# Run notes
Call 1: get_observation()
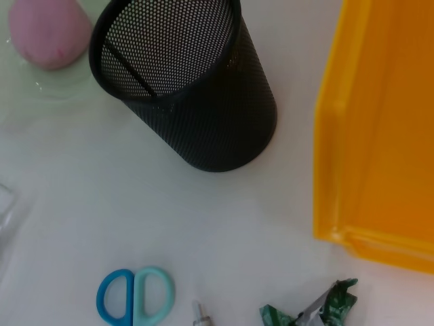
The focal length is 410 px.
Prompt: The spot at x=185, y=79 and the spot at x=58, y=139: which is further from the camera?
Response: The spot at x=58, y=139.

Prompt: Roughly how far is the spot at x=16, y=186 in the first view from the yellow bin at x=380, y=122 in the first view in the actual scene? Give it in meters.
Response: 0.279 metres.

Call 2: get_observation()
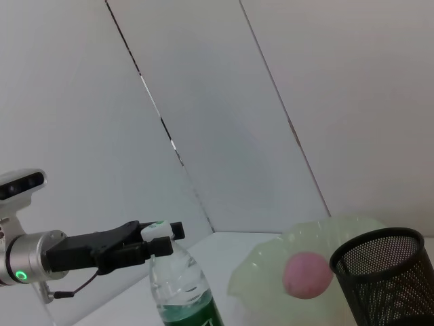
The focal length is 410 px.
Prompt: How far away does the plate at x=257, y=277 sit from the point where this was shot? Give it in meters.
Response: 0.566 metres.

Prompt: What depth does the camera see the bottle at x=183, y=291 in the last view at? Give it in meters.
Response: 0.424 metres.

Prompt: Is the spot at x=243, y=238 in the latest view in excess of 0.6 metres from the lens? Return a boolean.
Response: True

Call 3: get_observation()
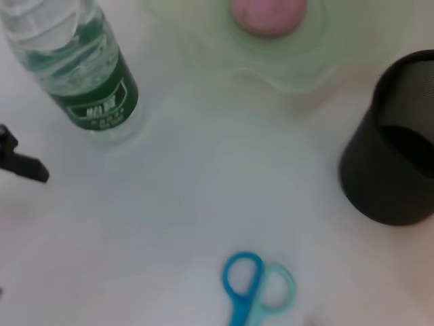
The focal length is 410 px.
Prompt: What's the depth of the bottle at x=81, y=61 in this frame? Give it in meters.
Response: 0.250 metres.

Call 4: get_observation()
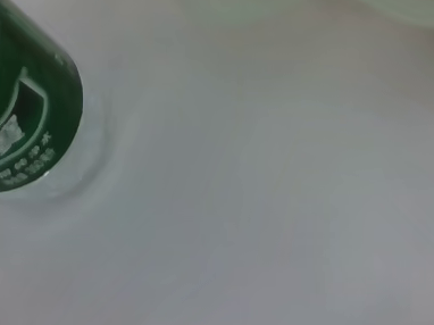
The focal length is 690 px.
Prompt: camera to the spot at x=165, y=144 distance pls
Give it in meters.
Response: 0.252 metres.

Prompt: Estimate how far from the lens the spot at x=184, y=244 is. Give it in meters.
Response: 0.239 metres.

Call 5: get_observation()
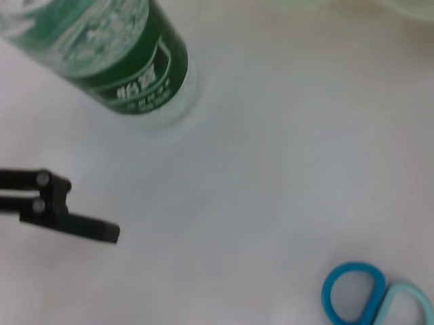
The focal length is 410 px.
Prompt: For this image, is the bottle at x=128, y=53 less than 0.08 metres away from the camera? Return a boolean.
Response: False

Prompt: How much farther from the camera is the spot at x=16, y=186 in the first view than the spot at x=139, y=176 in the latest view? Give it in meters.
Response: 0.089 metres.

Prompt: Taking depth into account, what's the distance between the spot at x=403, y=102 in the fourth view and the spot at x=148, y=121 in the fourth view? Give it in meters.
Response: 0.092 metres.

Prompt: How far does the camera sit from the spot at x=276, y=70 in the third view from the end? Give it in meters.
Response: 0.359 metres.

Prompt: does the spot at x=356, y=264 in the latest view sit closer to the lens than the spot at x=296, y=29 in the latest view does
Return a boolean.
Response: True

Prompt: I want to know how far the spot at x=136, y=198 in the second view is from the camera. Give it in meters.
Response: 0.929 metres.

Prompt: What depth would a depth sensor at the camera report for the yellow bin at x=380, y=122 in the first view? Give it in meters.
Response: 0.262 metres.

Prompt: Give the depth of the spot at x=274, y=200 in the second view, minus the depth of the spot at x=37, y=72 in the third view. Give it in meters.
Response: 0.530 metres.

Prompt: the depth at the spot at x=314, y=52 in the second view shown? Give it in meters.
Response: 0.569 metres.

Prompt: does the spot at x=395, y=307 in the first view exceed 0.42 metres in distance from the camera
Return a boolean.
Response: False

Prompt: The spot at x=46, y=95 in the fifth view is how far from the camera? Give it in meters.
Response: 0.273 metres.

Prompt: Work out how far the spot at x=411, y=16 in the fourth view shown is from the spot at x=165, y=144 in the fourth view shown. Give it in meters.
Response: 0.099 metres.

